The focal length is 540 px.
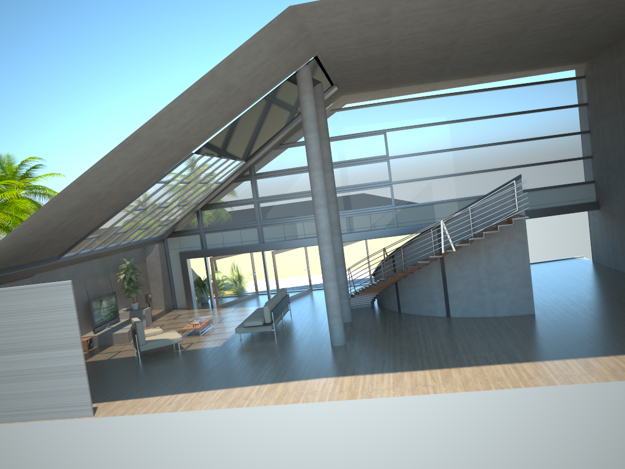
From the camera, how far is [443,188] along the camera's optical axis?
19.3 m

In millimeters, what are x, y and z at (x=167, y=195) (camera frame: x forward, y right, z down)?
(15733, -4214, -1144)

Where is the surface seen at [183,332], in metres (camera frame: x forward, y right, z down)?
(16.72, -3.99, 3.03)

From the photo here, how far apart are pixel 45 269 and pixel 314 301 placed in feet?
29.3

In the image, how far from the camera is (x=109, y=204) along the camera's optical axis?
518 inches

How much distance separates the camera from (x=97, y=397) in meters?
12.0

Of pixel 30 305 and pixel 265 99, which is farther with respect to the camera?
pixel 265 99

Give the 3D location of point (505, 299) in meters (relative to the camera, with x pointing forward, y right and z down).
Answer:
(14.15, 5.05, 1.70)

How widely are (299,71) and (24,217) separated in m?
16.1

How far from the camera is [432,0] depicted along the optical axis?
10133mm

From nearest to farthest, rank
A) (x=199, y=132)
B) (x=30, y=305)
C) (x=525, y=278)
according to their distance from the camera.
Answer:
(x=30, y=305), (x=199, y=132), (x=525, y=278)

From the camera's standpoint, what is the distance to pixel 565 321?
1306 centimetres

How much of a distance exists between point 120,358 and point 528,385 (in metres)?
10.7

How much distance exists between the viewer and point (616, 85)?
16580 millimetres

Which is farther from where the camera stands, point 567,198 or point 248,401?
point 567,198

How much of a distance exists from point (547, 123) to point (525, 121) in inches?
31.3

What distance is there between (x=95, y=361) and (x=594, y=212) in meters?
17.5

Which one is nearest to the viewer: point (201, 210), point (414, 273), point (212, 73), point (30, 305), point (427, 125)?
point (212, 73)

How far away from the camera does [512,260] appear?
14013mm

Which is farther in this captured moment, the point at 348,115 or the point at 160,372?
the point at 348,115

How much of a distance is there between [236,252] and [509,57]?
11.3m

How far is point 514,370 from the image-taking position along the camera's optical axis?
10333mm

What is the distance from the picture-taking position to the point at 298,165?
19633 millimetres
